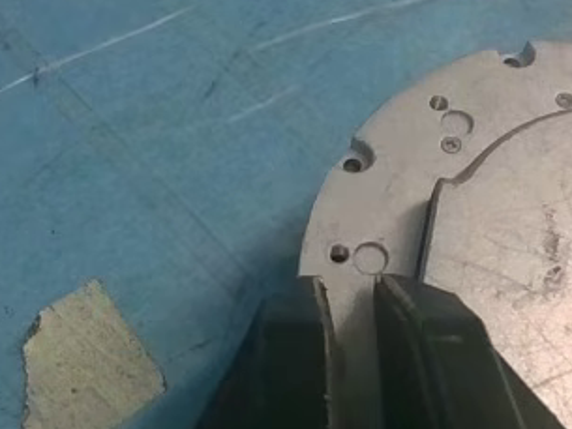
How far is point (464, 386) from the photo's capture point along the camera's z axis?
7.3 cm

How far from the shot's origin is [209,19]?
0.170 m

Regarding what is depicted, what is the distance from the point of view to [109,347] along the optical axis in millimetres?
123

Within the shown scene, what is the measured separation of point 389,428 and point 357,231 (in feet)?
0.107

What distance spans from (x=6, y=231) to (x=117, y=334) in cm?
2.8

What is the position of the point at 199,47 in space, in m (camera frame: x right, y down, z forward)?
(-0.019, -0.036, 0.165)

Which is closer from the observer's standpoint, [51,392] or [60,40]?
[51,392]

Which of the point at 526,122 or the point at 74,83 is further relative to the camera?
the point at 74,83

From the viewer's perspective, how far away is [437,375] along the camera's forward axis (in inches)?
2.93

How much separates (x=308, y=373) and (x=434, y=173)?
2.10 inches

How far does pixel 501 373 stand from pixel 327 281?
0.036 m

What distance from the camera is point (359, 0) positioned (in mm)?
186

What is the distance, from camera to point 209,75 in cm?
16.1

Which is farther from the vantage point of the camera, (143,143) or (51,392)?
(143,143)

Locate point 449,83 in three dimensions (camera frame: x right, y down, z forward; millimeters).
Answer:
(27, -22, 127)

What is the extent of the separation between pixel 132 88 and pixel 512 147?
0.255 ft

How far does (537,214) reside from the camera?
110 mm

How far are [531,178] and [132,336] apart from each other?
69 millimetres

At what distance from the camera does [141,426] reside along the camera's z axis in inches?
4.62

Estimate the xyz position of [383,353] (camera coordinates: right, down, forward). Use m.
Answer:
(0.013, 0.018, 0.098)

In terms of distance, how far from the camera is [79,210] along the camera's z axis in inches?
5.35
